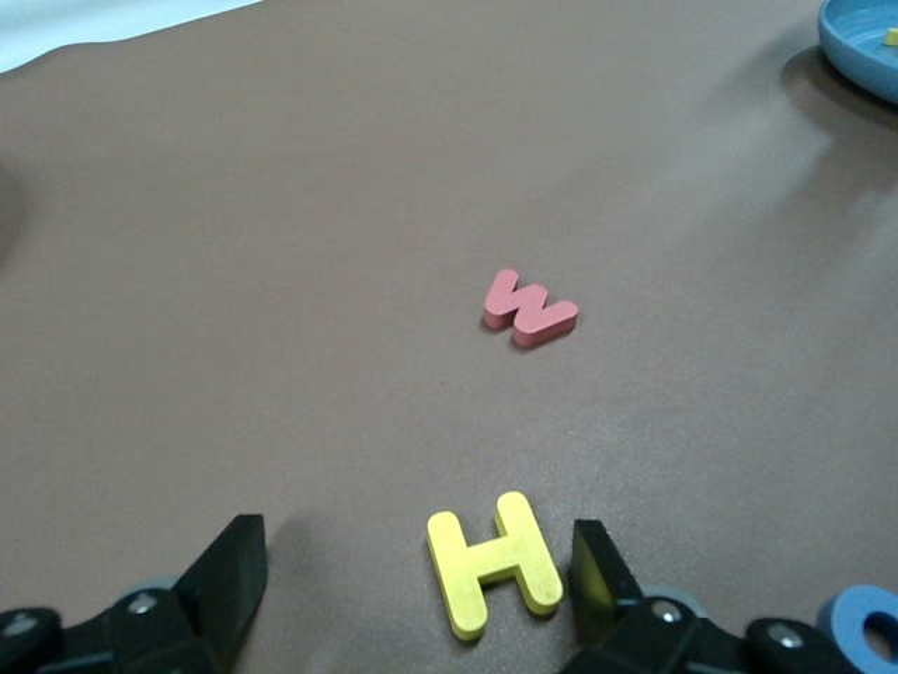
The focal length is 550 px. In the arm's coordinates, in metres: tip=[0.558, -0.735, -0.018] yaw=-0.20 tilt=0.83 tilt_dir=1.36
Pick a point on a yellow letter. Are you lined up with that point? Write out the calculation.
Yellow letter: pixel (519, 553)
Spot straight below the gripper: (419, 548)
Offset right in the image ≈ 0.028 m
Offset up in the image ≈ -0.009 m
Image right, in the arm's axes = (cos(yaw), sin(yaw)) = (cos(-0.20), sin(-0.20)) = (0.980, -0.199)
Image up, in the arm's axes = (-sin(yaw), cos(yaw)) = (0.199, 0.980)
Move = offset right × image right + offset up × image up = 0.028 × (0.980, -0.199) + (-0.009) × (0.199, 0.980) = (0.026, -0.014) m
Target = tip + move = (0.558, -0.735) + (0.026, -0.014) = (0.584, -0.749) m
Length of the move = √(0.026² + (-0.014)²) = 0.030 m
Lined up (within 0.02 m)? 0.030 ≥ 0.02, so no
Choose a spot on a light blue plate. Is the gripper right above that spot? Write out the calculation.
Light blue plate: pixel (852, 55)
Spot straight below the gripper: (419, 548)
Offset right in the image ≈ 0.247 m
Offset up in the image ≈ 0.271 m
Image right, in the arm's axes = (cos(yaw), sin(yaw)) = (cos(-0.20), sin(-0.20)) = (0.980, -0.199)
Image up, in the arm's axes = (-sin(yaw), cos(yaw)) = (0.199, 0.980)
Move = offset right × image right + offset up × image up = 0.247 × (0.980, -0.199) + 0.271 × (0.199, 0.980) = (0.296, 0.216) m
Target = tip + move = (0.558, -0.735) + (0.296, 0.216) = (0.854, -0.519) m
Length of the move = √(0.296² + 0.216²) = 0.366 m
Lined up (within 0.02 m)? 0.366 ≥ 0.02, so no
